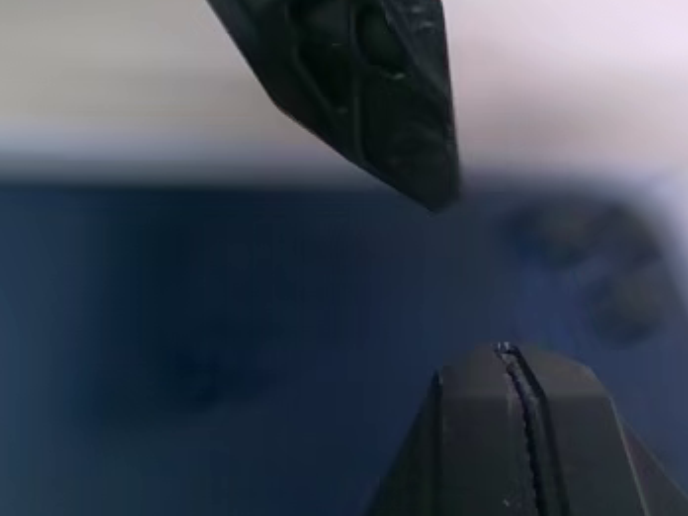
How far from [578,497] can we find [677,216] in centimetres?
12.0

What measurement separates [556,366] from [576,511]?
0.021 meters

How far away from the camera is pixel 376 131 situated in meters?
0.114

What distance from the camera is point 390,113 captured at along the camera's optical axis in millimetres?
111

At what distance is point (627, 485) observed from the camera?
6.3 cm

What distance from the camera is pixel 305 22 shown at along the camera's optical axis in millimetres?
107

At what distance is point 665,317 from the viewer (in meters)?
0.144

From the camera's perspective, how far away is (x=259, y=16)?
4.30 inches

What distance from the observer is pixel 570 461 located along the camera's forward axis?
66 mm

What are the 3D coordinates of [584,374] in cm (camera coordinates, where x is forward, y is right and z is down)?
(7.7, 2.5, 1.2)

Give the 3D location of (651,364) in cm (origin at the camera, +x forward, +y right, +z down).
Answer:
(13.5, 5.6, 1.9)

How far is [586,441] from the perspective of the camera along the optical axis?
0.068 meters

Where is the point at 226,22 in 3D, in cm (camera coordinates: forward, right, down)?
(11.1, -1.6, -3.2)

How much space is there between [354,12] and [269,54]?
1.4 cm

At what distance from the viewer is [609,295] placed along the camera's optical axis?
0.457 feet
